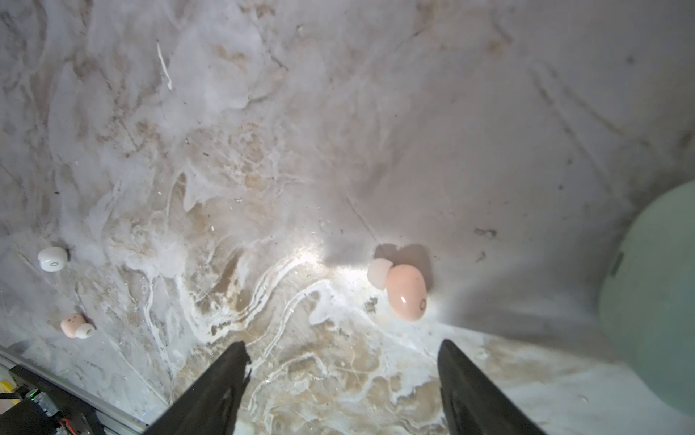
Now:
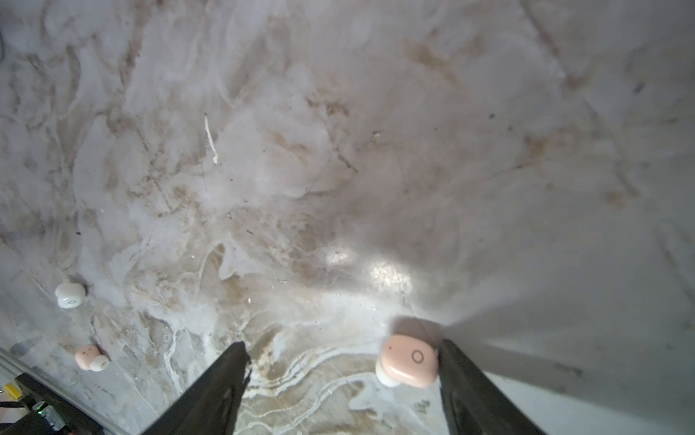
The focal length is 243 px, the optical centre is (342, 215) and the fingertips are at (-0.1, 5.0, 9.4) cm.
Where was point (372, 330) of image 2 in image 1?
[319, 232]
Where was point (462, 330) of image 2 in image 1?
[395, 212]
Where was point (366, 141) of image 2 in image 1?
[292, 37]
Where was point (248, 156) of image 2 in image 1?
[197, 75]
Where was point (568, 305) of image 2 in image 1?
[474, 164]
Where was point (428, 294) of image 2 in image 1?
[361, 182]
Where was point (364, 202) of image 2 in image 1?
[297, 100]
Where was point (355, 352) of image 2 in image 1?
[308, 260]
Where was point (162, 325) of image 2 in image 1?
[139, 275]
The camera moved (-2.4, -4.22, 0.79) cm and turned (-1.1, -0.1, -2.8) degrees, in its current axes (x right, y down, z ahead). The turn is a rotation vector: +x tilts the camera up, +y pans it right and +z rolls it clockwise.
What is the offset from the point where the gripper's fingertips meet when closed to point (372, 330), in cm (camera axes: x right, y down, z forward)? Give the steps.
Same point in image 1: (319, 232)
Lens distortion: small
With the camera's turn undone = (319, 232) rotated by (1.1, 0.1, 2.8) degrees = (319, 226)
Shift in y = 226 - 330 = -104 px
Pixels from centre = 226 - 215 = 11 px
Depth = (focal length * move down - pixels from centre * move ahead) / shift = (243 * (-4.22) - 11 * 0.79) / (-104) = (-1025.46 - 8.69) / (-104) = -1034.15 / (-104) = 9.9 cm
Right of the camera ~ 1.2 cm
Down from the camera ~ 4.4 cm
Offset = (right, down, depth) - fingertips = (1.2, 4.4, 9.9) - (-0.1, 5.0, 9.4) = (1.3, -0.6, 0.5) cm
Between the fingers? maybe
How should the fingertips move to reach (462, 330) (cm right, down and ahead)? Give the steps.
Same point in image 1: (395, 212)
Lens distortion: small
With the camera's turn undone = (395, 212) rotated by (1.1, 0.1, 2.8) degrees = (396, 210)
Shift in y = 210 - 330 = -120 px
Pixels from centre = 210 - 215 = -5 px
Depth = (focal length * move down - pixels from centre * move ahead) / shift = (243 * (-4.22) - (-5) * 0.79) / (-120) = (-1025.46 - (-3.95)) / (-120) = -1021.51 / (-120) = 8.5 cm
Right of the camera ~ 4.2 cm
Down from the camera ~ 3.8 cm
Offset = (right, down, depth) - fingertips = (4.2, 3.8, 8.5) - (-0.1, 5.0, 9.4) = (4.3, -1.2, -0.9) cm
Between the fingers? maybe
